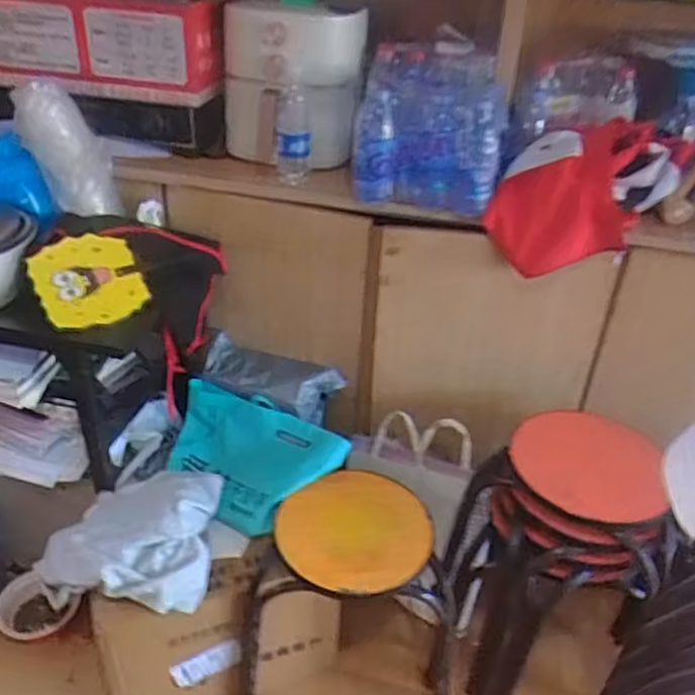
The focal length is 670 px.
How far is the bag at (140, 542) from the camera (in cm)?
123.4
